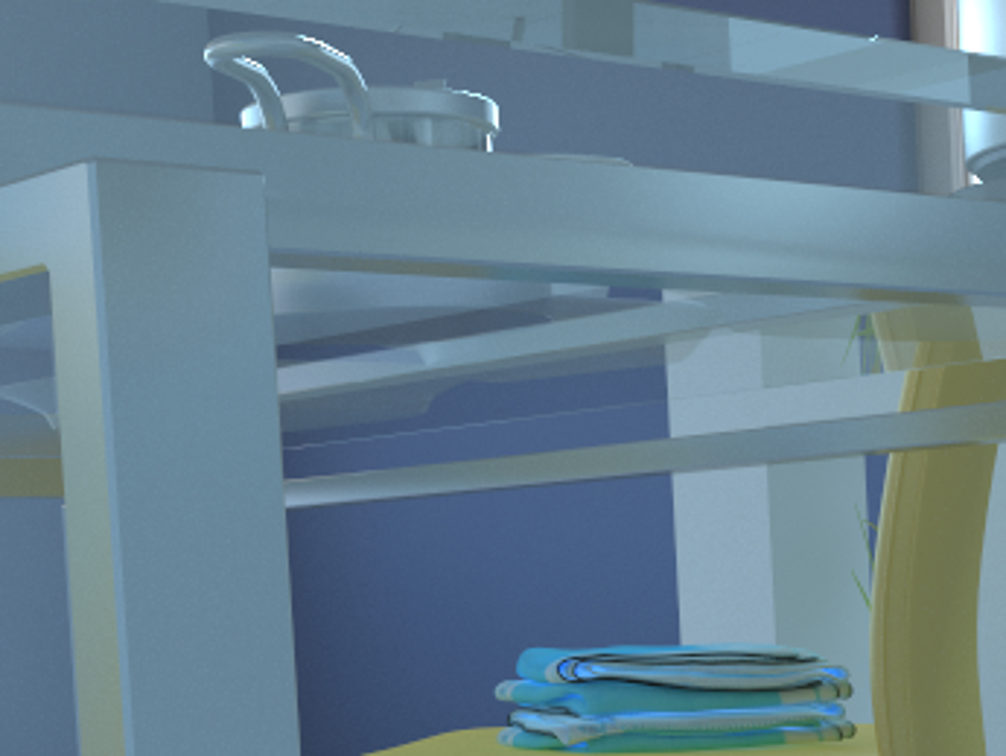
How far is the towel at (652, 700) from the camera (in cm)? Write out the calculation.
Endpoints: (497, 697), (844, 697)
Actual size: about 23.3 cm
Size in pixels = 844 - 497 = 347 px
Focal length: about 2590 px
Depth = focal length * actual size / size in pixels = 2590 * 23.3 / 347 = 173.9 cm
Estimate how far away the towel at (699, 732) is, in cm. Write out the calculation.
Endpoints: (504, 732), (854, 725)
Actual size: about 23.6 cm
Size in pixels = sqrt((854 - 504)^2 + (732 - 725)^2) = 350 px
Depth = focal length * actual size / size in pixels = 2590 * 23.6 / 350 = 174.6 cm
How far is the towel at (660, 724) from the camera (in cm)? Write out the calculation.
Endpoints: (511, 728), (849, 722)
Actual size: about 22.7 cm
Size in pixels = sqrt((849 - 511)^2 + (728 - 722)^2) = 338 px
Depth = focal length * actual size / size in pixels = 2590 * 22.7 / 338 = 173.9 cm
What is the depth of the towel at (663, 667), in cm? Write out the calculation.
Endpoints: (517, 667), (842, 667)
Actual size: about 21.8 cm
Size in pixels = 842 - 517 = 325 px
Depth = focal length * actual size / size in pixels = 2590 * 21.8 / 325 = 173.7 cm
